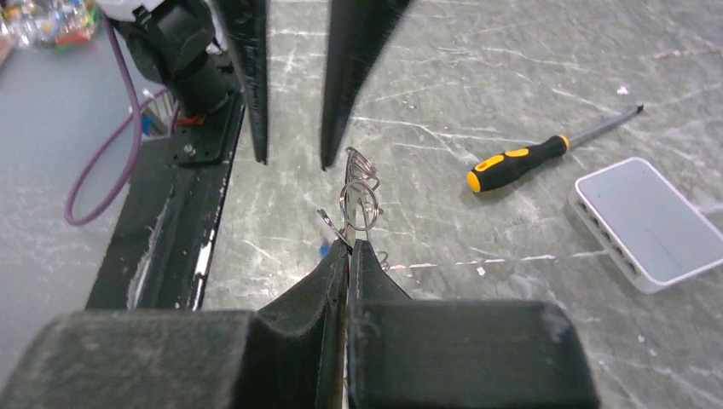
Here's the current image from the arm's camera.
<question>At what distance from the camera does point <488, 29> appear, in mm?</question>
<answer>474 mm</answer>
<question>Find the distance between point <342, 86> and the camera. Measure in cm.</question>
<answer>13.4 cm</answer>
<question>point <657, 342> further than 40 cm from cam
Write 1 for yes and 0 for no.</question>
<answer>0</answer>
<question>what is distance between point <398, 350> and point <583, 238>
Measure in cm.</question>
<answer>33.9 cm</answer>
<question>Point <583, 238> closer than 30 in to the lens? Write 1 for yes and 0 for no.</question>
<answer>1</answer>
